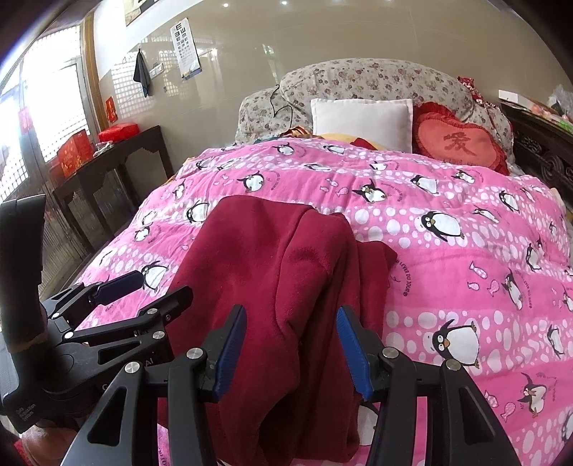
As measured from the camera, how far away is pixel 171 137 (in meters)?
1.443

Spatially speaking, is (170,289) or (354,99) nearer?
(170,289)

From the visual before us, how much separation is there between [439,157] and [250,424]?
0.871 m

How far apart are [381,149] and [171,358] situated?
75.7 centimetres

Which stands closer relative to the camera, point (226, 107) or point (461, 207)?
point (461, 207)

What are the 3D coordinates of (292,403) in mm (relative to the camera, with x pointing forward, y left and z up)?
(121, -3, -97)

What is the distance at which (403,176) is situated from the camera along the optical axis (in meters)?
0.330

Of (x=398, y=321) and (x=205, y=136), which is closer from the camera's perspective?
(x=398, y=321)

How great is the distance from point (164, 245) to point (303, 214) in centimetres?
24.0

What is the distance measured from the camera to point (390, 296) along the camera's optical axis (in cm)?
19.7

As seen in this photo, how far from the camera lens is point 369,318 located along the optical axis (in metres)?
0.153

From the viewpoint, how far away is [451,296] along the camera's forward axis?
0.172 metres

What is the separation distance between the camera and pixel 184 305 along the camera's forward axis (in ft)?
0.504

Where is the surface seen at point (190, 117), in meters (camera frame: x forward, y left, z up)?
(1.284, 0.714, 1.003)

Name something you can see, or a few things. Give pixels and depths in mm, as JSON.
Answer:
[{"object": "garment", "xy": [269, 269], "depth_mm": 193}]

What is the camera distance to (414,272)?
203 millimetres

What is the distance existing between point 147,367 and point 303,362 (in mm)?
100

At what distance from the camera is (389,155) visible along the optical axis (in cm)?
44.2
